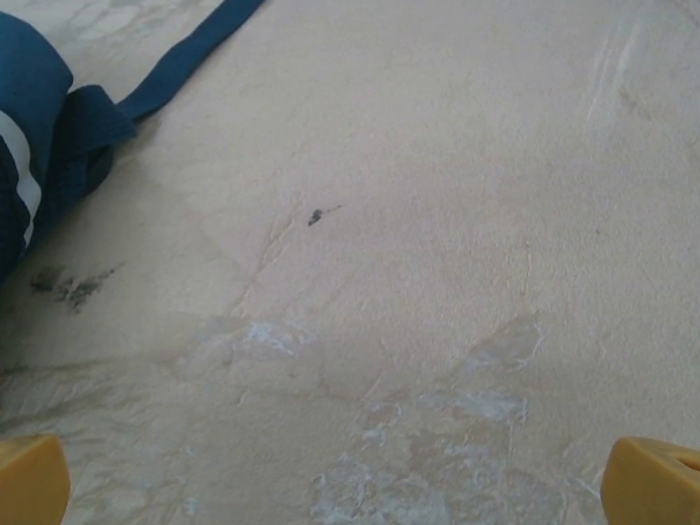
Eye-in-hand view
(1) the depth at pixel (482,458)? (Unit: millimetres) A rough figure will do.
Solution: 151 mm
(2) I'd like the distance from the camera to pixel (149,272). (Unit: millimetres) A rough figure will do.
Solution: 200 mm
(3) From the camera's viewpoint, is pixel (159,428) closer in than pixel (554,276)? (Y/N)
Solution: Y
(4) Which is closest to the camera between pixel (650,245) and pixel (406,153)?
Solution: pixel (650,245)
(5) Can you tell how far pixel (145,39) is from the camera? (Unit: millimetres) A rough figure will do.
Solution: 310 mm
(6) How far apart are pixel (482,458) and pixel (159,428) in real space, point to point? (Unit: millimetres) A rough figure will do.
Solution: 97 mm
(7) Find the real distance, not the image one, between pixel (149,272) and pixel (554,276). (Unit: millimetres) A rough figure will do.
Solution: 148 mm
